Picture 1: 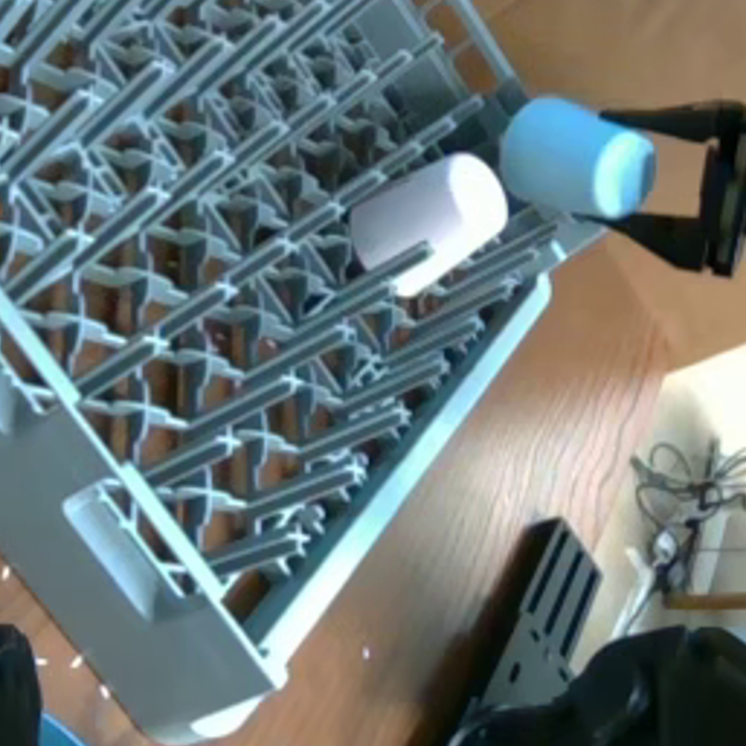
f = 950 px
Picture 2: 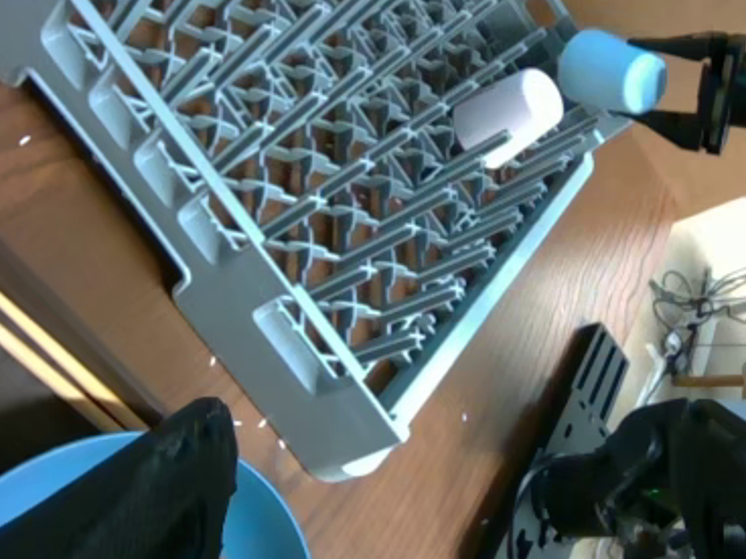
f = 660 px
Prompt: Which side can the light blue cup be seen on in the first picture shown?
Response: right

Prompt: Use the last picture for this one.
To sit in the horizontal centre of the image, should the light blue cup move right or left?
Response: left

